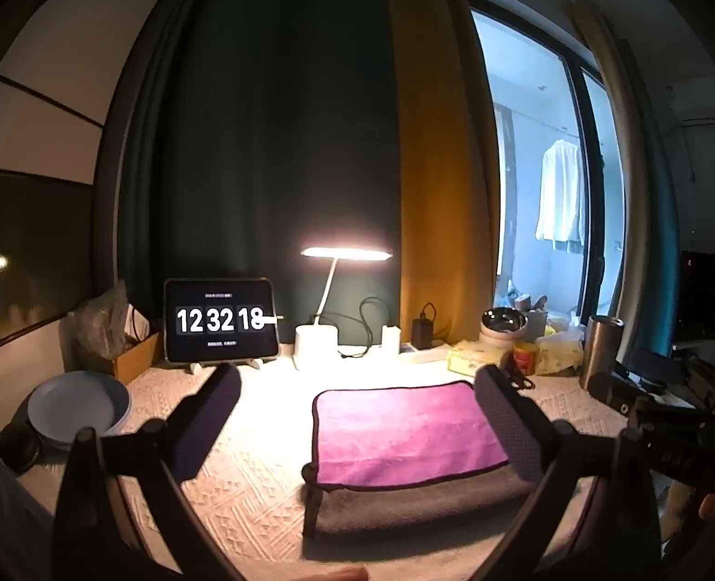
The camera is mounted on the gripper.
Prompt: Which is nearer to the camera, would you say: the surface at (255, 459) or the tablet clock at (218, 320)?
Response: the surface at (255, 459)

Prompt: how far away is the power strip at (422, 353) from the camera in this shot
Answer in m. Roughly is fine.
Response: about 0.63 m

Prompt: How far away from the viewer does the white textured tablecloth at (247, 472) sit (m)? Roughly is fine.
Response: about 0.27 m

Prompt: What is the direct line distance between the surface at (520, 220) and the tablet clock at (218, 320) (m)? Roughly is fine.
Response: about 2.55 m

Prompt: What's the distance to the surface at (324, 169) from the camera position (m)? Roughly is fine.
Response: about 0.58 m

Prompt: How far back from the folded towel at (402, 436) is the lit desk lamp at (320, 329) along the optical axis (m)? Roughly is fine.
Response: about 0.26 m

